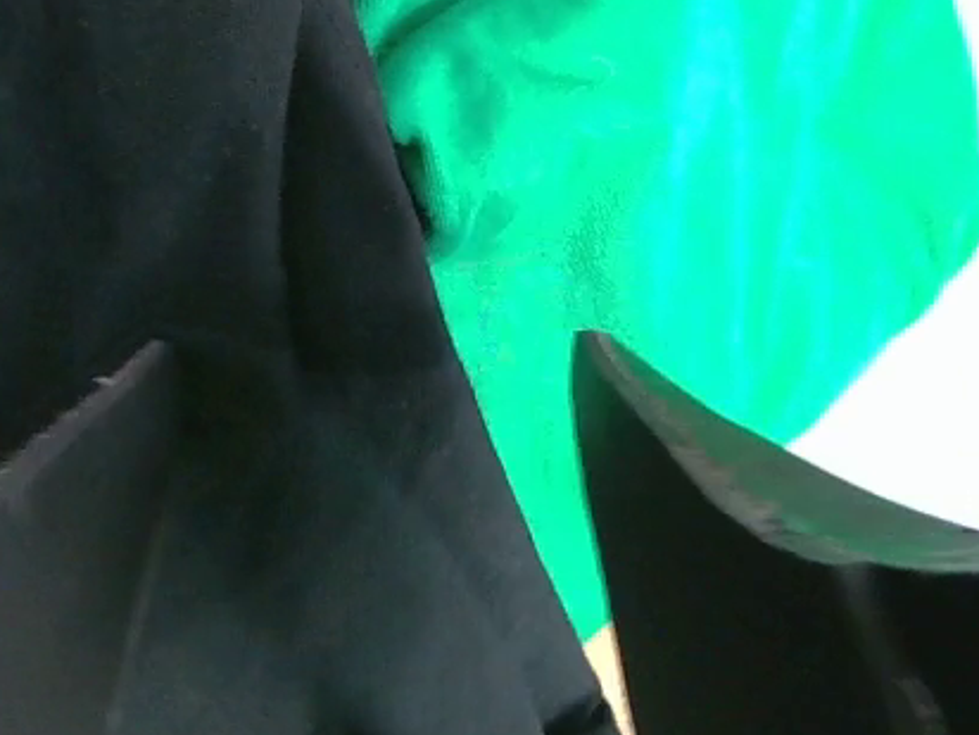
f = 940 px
Q: Horizontal centring check: should the green cloth t-shirt at pixel (683,96) move left or right, with the camera held still?
A: left
Q: Is the black fabric at pixel (13,103) beyond a 40 millimetres straight-line reach from the fingertips of the gripper?
A: yes
Q: If the gripper moves 100 millimetres forward, will its fingertips overshoot the green cloth t-shirt at pixel (683,96)?
A: yes
